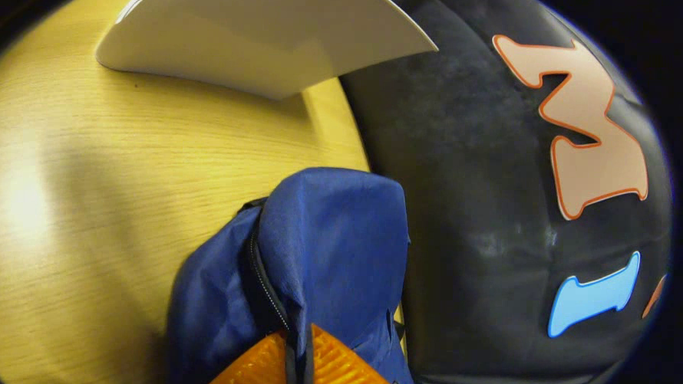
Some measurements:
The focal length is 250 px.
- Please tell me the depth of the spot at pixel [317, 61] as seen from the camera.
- around 21 cm
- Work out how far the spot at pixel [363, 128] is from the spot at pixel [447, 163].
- around 19 cm
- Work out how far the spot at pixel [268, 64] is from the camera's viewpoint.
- around 20 cm
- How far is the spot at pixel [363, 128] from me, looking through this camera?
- around 51 cm
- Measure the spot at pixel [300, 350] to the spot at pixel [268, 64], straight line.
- around 25 cm
